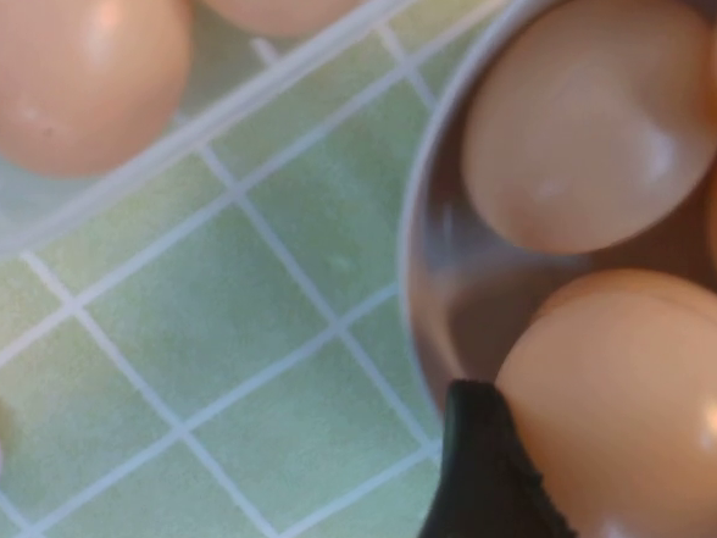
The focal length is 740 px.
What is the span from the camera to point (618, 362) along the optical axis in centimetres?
11.2

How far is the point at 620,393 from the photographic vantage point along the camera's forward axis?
11.0cm

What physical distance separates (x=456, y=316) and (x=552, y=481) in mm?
66

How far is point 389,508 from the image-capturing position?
19.1 cm

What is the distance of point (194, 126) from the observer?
167 millimetres

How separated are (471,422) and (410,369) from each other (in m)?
0.084

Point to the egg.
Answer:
[638,409]

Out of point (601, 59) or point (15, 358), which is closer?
point (601, 59)

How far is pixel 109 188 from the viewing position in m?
0.169

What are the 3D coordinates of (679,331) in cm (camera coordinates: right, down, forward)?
(4.9, 1.0, 11.4)

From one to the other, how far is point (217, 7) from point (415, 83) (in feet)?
0.166

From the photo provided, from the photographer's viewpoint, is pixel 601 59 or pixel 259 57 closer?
pixel 601 59

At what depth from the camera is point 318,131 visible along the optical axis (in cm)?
16.8

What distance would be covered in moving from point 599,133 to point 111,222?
108 mm

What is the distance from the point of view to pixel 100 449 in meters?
0.185

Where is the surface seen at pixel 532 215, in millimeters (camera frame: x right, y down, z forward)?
(32, -10, 138)

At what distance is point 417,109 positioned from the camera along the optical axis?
6.58 inches
